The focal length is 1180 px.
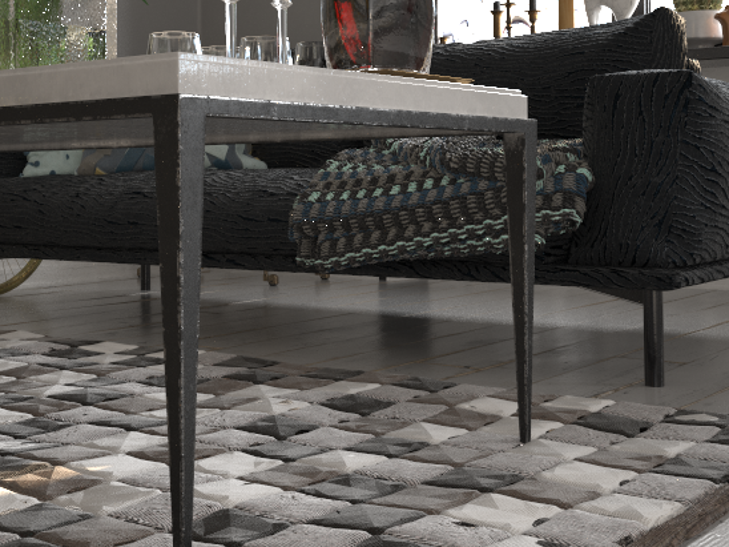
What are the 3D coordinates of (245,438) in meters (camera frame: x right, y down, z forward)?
(-0.17, 0.23, 1.71)

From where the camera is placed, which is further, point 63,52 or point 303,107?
point 63,52

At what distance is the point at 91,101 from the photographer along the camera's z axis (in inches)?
45.1

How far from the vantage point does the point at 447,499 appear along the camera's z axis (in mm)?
1379

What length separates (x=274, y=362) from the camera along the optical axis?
2.38 m

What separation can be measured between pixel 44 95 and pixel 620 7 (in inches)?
123

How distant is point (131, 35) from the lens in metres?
4.68

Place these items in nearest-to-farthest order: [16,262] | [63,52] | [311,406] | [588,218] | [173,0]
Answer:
[63,52] < [311,406] < [588,218] < [16,262] < [173,0]

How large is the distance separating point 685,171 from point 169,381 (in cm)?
136

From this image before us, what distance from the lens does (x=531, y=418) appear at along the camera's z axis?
186 centimetres

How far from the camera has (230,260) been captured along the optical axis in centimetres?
273

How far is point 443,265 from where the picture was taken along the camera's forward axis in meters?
2.42

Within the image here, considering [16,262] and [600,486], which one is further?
[16,262]

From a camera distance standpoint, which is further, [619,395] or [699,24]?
[699,24]

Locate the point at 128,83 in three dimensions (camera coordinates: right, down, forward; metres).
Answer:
(-0.23, -0.19, 1.13)

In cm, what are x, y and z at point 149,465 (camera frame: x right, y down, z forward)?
(-28, 25, 154)

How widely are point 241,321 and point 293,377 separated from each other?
40.6 inches

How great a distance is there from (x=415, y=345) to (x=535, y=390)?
61cm

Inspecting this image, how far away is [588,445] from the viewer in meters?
1.69

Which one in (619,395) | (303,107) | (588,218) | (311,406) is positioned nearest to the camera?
(303,107)

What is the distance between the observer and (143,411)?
75.8 inches

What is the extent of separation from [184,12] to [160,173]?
13.1ft

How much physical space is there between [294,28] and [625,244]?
2.76 meters
